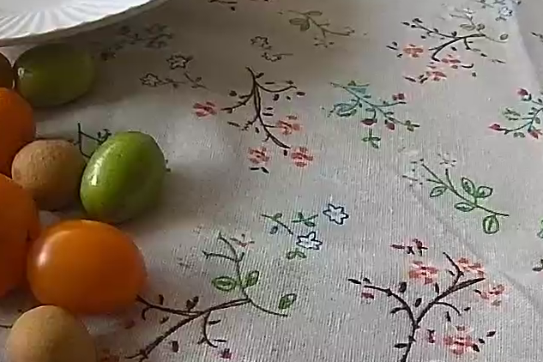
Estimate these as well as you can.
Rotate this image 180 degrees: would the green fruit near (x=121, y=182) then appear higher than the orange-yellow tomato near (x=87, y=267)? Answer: No.
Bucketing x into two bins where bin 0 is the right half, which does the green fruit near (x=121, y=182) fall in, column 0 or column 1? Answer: Column 1.
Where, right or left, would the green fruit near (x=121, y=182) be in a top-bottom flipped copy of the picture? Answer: Left.
